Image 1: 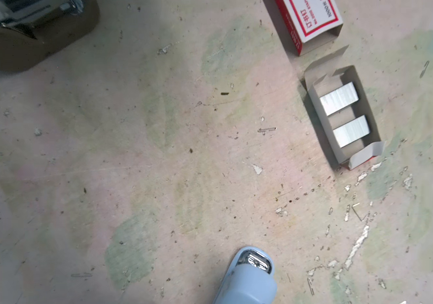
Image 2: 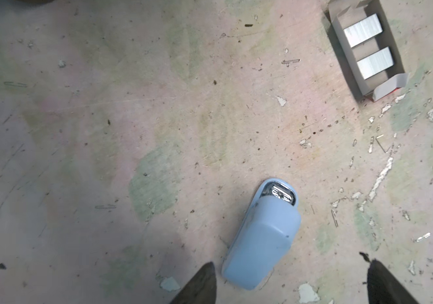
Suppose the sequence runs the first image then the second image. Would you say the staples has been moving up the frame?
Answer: Yes
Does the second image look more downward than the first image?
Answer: Yes
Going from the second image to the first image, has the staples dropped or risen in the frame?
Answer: Dropped
